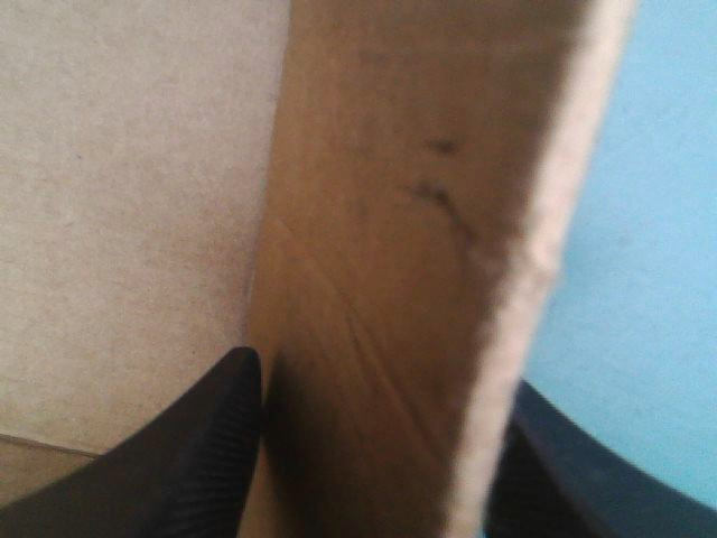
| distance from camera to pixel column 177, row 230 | 15.4 centimeters |
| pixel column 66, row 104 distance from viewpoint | 14.7 centimeters |
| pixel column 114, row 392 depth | 16.7 centimeters |
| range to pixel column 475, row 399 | 7.3 centimeters |
